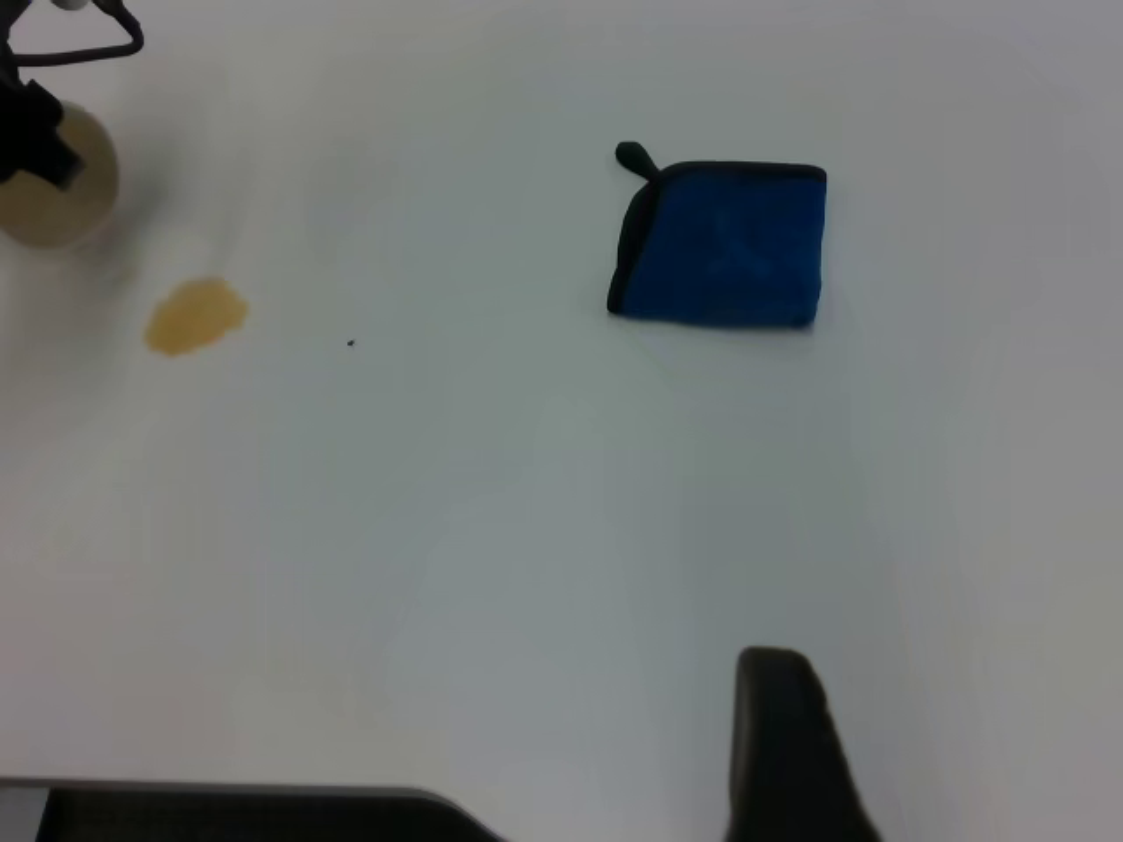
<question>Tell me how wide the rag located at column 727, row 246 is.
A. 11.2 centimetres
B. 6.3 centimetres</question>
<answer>A</answer>
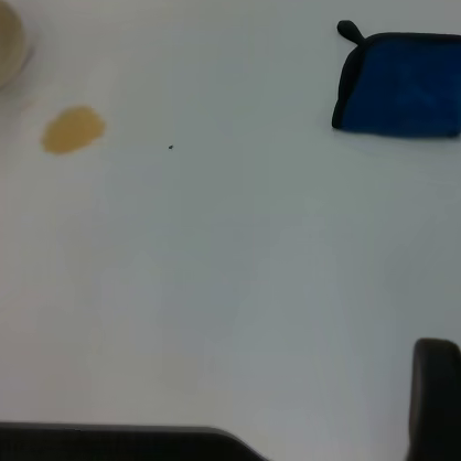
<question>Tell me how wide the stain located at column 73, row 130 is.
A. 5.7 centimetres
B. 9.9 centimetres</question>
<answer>A</answer>
